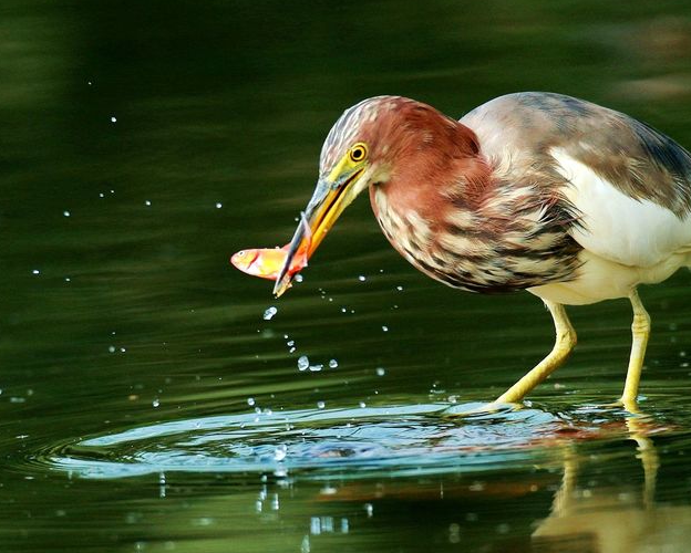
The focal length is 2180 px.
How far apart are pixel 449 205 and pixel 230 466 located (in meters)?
1.19

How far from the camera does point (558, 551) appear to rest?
6187 mm

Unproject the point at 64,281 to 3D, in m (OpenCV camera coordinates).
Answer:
(-1.40, 0.02, 10.92)

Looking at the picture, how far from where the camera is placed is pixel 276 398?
863cm

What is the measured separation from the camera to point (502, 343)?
30.9 ft

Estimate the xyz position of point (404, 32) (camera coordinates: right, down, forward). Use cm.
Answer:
(49, -204, 1818)

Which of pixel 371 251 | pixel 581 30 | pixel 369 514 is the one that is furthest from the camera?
pixel 581 30

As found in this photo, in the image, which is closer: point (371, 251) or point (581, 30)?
point (371, 251)

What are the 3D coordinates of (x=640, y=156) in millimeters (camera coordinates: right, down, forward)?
(1116, -454, 8221)

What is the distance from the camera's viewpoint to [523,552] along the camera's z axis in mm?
6201

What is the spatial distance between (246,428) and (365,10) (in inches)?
460

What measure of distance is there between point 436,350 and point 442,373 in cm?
38

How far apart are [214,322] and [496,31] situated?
837cm

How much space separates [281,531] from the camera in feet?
21.7

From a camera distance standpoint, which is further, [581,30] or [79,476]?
[581,30]

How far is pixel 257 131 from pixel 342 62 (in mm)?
2419

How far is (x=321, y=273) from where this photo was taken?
10637mm

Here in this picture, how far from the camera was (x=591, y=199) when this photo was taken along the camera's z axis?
789 centimetres

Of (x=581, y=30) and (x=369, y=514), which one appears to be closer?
(x=369, y=514)

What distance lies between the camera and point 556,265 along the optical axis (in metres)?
7.96

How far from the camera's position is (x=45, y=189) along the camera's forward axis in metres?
13.2

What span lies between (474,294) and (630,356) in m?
1.74

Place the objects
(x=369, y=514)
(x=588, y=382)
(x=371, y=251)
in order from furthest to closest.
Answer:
(x=371, y=251) > (x=588, y=382) > (x=369, y=514)
